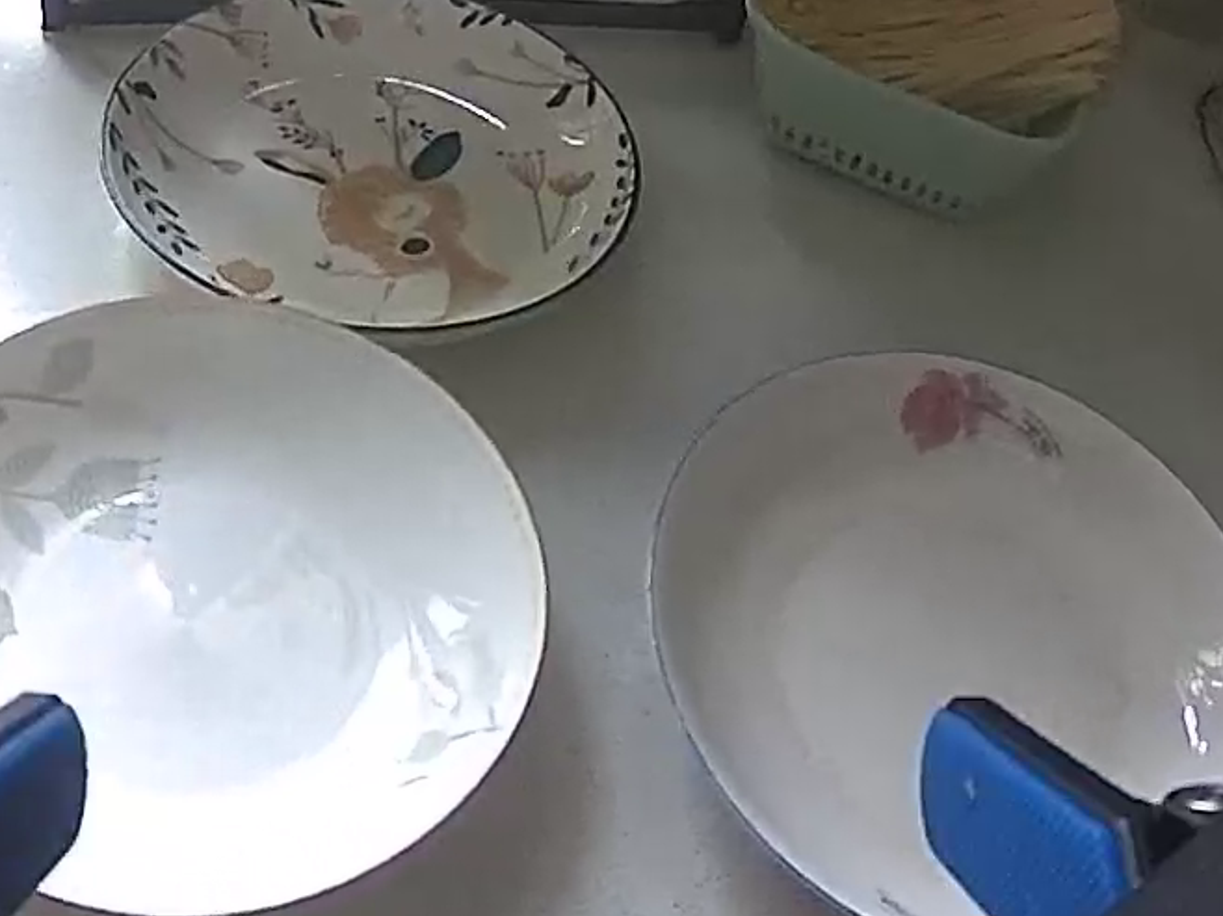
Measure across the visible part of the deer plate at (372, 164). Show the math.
Physical size: about 18.9 cm
Edges: (116, 84), (629, 224)
Size in the image = sqrt((629 - 116)^2 + (224 - 84)^2) = 532 px
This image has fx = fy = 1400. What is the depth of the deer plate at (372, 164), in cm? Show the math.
Depth = focal length * physical size / size in the image = 1400 * 18.9 / 532 = 49.7 cm
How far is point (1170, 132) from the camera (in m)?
0.62
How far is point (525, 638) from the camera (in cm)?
35.2
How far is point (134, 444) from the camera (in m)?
0.40
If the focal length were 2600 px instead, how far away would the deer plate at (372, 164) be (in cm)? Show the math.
Depth = focal length * physical size / size in the image = 2600 * 18.9 / 532 = 92.4 cm
